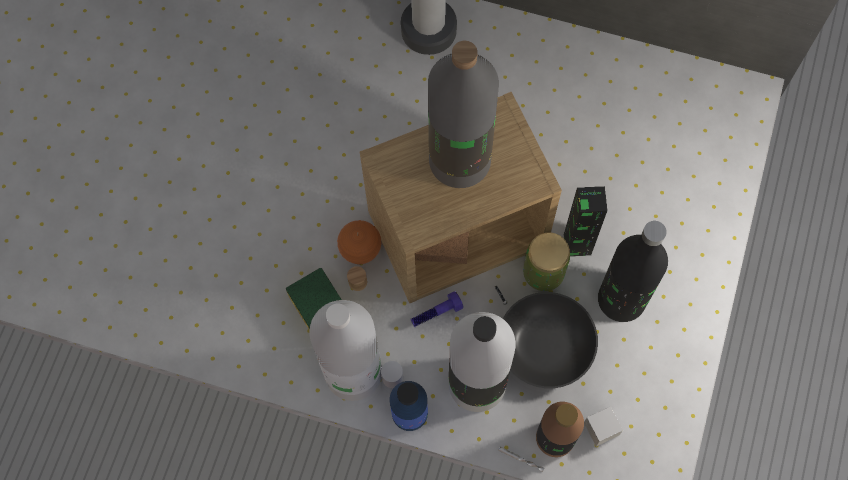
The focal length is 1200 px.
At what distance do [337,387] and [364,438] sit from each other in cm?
69.4

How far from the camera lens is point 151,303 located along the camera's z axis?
1.87 meters

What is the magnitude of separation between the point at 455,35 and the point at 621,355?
60.6 cm

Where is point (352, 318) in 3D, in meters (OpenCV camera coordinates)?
(-0.094, 0.103, 1.566)

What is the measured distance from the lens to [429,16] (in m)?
1.94

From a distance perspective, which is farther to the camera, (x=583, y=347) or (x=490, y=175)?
(x=583, y=347)

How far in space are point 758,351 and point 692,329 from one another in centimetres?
68.6

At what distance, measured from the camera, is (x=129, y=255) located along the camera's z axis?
1.90 metres

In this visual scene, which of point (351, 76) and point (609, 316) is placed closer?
point (609, 316)

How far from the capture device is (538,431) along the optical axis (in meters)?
1.75

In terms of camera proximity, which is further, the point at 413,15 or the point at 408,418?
the point at 413,15

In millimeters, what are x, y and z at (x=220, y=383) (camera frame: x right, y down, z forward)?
(-310, 219, 1827)

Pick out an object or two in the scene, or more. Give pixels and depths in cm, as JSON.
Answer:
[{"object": "block", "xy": [603, 426], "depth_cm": 175.8}, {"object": "bowl", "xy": [551, 339], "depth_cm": 184.1}]

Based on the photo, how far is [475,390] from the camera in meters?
1.67

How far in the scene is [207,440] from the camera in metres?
2.42

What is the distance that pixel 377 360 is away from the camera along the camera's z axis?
1.72 metres

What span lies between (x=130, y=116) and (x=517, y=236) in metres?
0.67

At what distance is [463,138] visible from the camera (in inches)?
60.08
